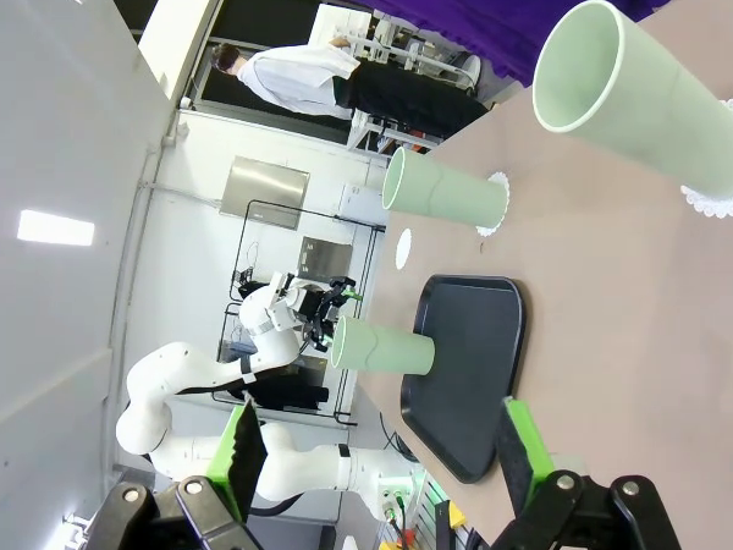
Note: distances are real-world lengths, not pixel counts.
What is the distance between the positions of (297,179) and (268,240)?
2.202ft

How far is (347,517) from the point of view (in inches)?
154.32

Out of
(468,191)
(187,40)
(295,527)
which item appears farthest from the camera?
(295,527)

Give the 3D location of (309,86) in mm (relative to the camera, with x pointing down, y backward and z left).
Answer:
(-1025, -2251, 310)

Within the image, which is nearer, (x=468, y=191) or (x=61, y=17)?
(x=468, y=191)

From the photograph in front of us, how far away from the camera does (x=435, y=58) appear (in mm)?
3313

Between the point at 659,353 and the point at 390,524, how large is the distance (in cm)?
88.6

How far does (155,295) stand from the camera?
13.504ft

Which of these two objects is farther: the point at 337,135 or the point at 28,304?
the point at 337,135

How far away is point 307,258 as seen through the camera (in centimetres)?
430.3

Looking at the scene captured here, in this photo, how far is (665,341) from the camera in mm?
285

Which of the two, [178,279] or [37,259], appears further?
[178,279]

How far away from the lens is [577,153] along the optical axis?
442mm

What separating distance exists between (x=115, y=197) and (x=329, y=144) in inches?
84.31

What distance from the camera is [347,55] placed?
7.206 ft

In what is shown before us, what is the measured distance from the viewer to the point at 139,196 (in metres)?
3.965

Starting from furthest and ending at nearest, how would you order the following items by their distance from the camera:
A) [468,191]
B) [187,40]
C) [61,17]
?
[187,40] > [61,17] > [468,191]

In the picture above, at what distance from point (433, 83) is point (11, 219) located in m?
2.656

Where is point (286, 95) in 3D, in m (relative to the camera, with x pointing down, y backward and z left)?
(-1.052, -2.439, 0.471)

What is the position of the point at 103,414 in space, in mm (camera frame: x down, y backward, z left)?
(1449, -3942, 2781)

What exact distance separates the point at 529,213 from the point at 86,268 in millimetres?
3680

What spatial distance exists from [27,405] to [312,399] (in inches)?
103.84

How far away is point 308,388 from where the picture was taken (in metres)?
4.223
